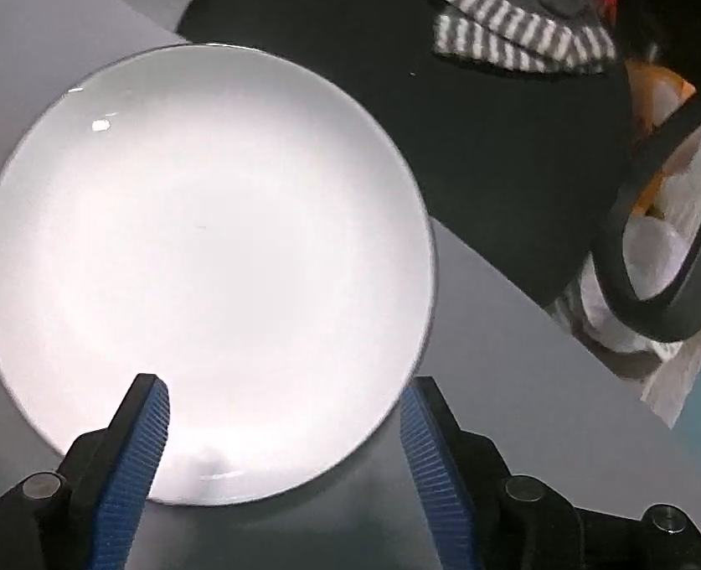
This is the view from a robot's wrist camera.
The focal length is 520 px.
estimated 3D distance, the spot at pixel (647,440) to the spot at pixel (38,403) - 29 cm
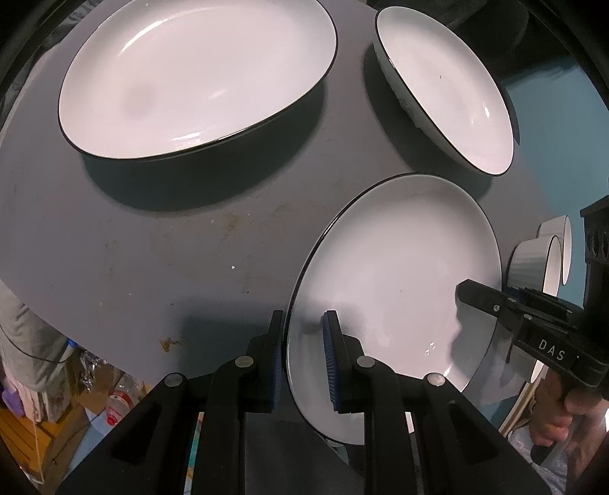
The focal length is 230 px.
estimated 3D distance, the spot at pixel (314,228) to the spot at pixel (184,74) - 14 cm
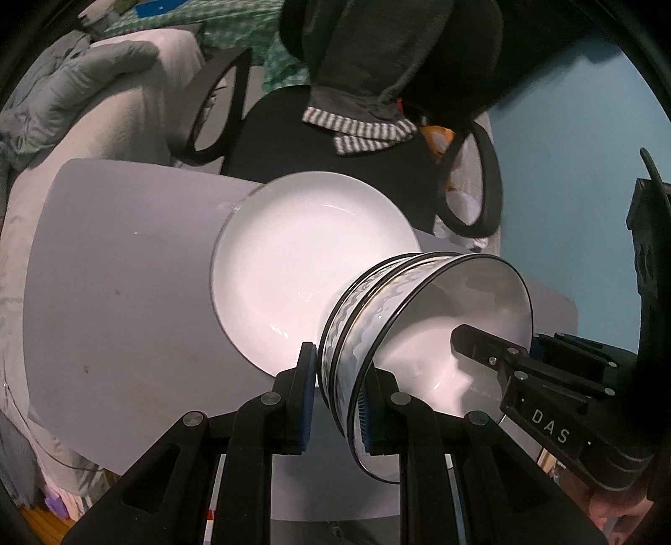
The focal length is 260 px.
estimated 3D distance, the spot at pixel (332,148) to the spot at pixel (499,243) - 53 cm
